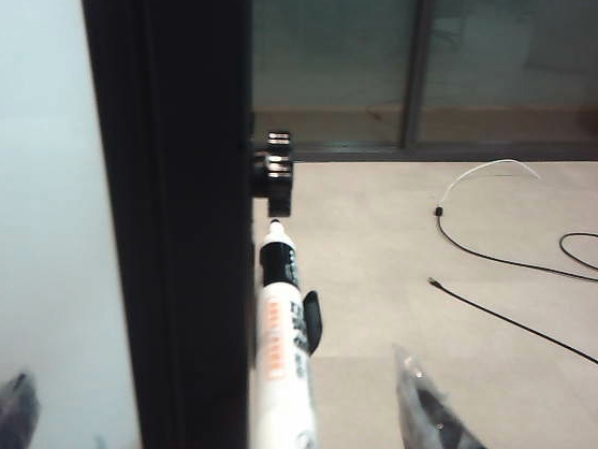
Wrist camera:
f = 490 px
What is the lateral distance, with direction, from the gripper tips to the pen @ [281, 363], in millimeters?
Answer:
14 millimeters right
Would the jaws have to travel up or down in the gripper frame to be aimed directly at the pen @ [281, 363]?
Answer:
down
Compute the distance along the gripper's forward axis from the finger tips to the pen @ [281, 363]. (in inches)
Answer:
0.9 inches
